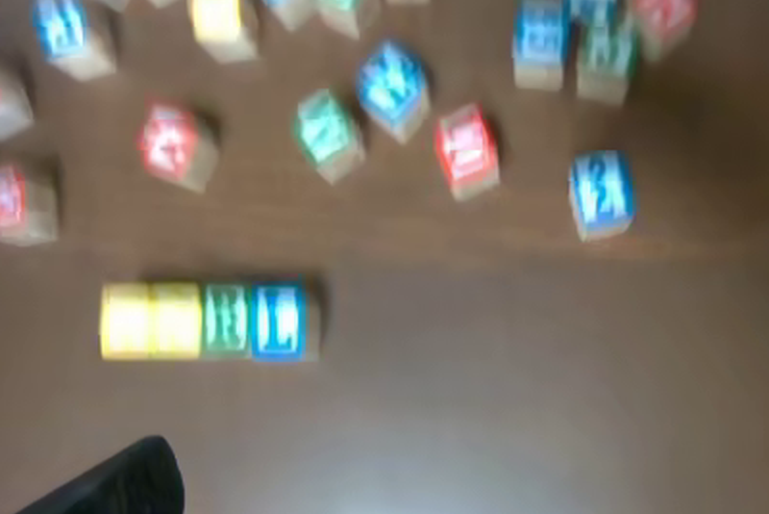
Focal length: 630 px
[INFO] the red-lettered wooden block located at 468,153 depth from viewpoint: 36.0 centimetres.
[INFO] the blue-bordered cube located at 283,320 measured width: 4.3 centimetres.
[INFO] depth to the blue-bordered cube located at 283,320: 35.1 centimetres.
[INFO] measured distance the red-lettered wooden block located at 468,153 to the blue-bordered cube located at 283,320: 14.1 centimetres.
